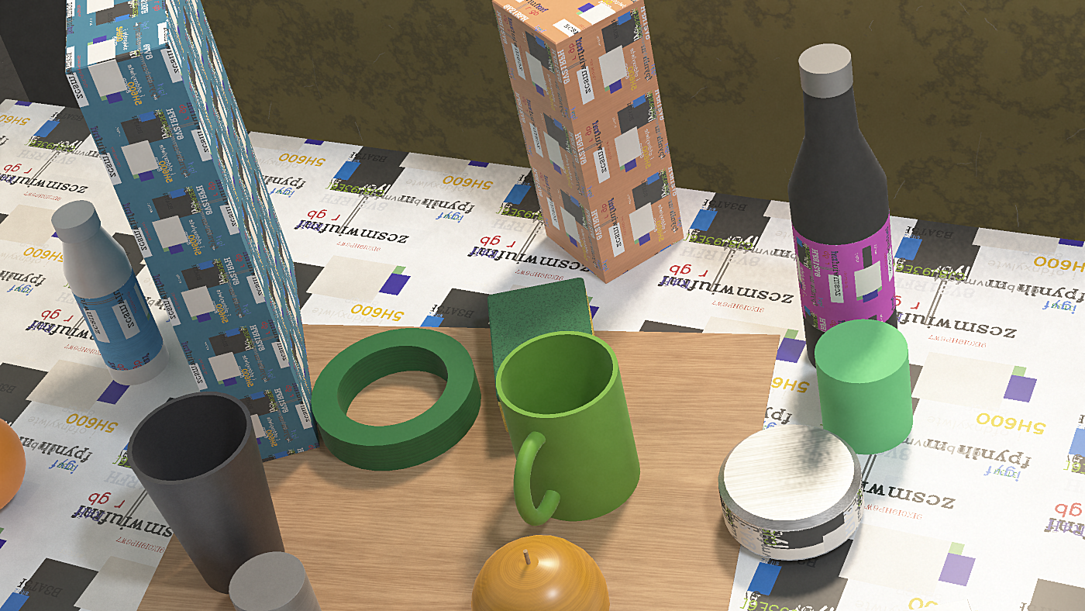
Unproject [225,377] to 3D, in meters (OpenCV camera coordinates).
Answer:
(-0.202, 0.046, 1.184)

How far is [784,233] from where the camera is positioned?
1317mm

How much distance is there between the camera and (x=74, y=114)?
1.607 meters

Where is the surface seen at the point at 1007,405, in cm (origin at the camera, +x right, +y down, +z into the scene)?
(29.0, 6.3, 115.6)

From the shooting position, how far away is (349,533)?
1175mm

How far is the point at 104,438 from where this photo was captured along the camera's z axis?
4.220 feet

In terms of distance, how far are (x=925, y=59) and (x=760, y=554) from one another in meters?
0.479

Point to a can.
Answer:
[791,491]

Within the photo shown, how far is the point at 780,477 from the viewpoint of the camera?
3.600 ft

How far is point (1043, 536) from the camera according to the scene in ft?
3.526

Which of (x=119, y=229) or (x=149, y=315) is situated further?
(x=119, y=229)

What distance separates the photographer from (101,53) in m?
1.033

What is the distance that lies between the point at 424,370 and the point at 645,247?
181 millimetres

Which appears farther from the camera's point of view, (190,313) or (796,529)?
(190,313)

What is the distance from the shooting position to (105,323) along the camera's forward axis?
1.284 m

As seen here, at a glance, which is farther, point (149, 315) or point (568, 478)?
point (149, 315)

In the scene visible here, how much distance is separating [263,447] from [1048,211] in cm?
64.3

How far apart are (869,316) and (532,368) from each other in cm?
21.4
